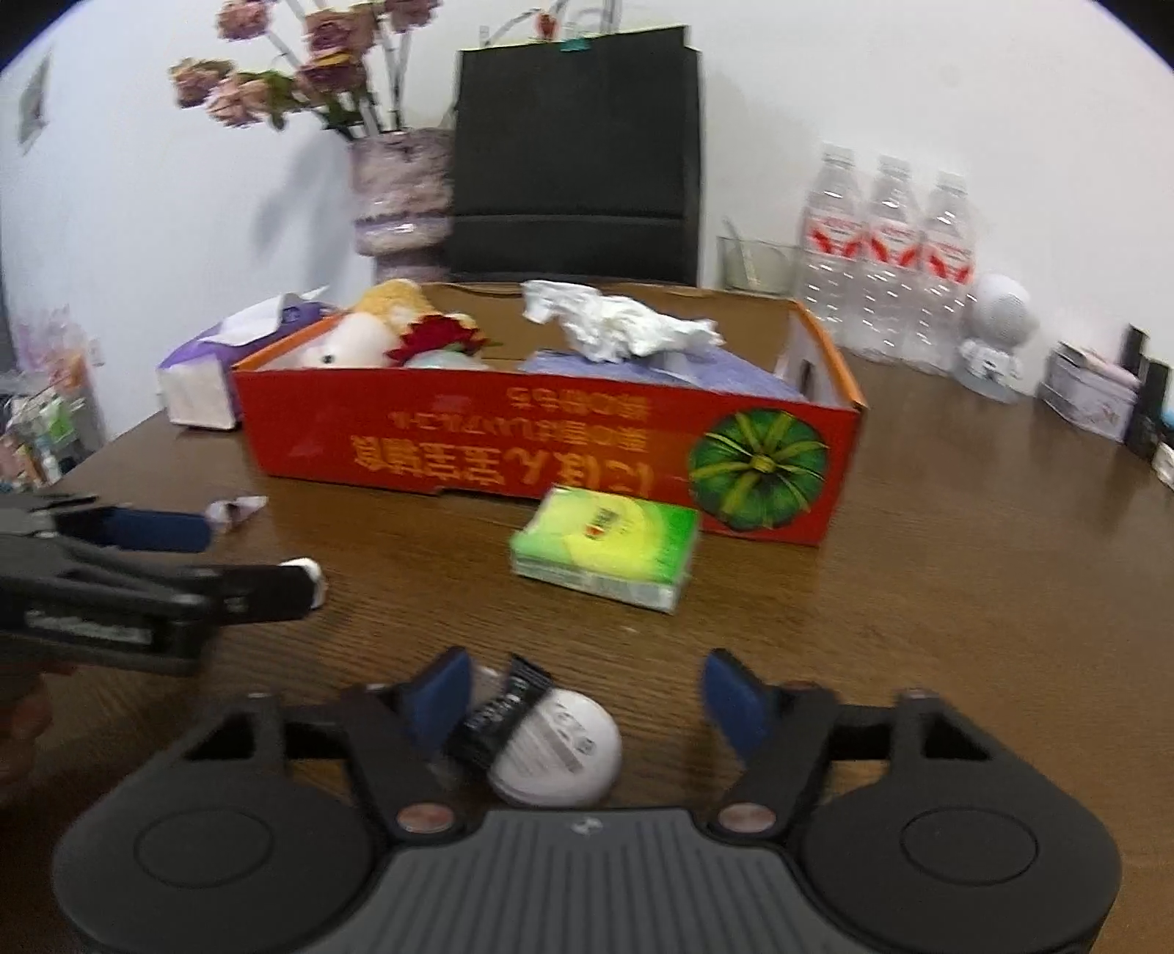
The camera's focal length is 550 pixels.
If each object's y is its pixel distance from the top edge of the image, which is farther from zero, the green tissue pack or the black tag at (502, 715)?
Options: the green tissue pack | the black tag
the black tag
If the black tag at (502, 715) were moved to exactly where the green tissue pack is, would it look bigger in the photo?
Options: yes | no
no
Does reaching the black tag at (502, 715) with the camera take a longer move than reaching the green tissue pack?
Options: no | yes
no
